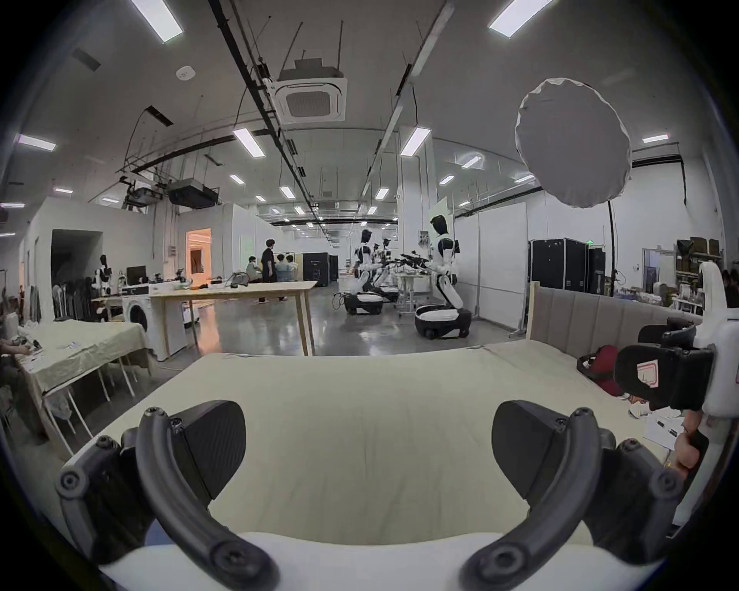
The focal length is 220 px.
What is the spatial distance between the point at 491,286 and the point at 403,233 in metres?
3.37

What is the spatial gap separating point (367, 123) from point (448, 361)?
6.45 metres

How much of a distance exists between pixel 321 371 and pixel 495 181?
999.3 cm

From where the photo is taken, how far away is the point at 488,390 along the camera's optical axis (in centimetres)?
70.2

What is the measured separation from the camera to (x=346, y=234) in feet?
25.93

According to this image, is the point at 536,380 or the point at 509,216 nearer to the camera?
the point at 536,380

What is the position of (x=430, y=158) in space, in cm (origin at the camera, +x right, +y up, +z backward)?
(177.2, 406.6, -545.6)

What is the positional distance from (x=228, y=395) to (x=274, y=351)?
5.732ft

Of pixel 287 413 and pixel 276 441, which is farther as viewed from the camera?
pixel 287 413

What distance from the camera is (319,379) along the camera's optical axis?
849mm

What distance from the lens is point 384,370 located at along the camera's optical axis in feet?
3.08

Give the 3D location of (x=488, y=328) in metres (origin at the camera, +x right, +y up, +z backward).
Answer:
(1.713, -0.461, -2.840)

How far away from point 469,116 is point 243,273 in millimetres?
6356

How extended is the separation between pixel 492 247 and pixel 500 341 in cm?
143.8

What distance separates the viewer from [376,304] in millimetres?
3857

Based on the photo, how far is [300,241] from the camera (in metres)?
7.76

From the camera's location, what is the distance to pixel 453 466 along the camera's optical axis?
0.39 m

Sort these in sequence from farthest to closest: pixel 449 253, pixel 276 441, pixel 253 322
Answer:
pixel 253 322, pixel 449 253, pixel 276 441

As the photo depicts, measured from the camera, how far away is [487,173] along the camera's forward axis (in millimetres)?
7078

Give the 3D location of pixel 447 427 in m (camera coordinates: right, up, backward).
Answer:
(0.225, -0.381, -0.536)

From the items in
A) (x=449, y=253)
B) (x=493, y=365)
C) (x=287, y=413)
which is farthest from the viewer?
(x=449, y=253)

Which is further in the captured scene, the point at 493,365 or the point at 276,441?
the point at 493,365

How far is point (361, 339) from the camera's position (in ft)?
8.97
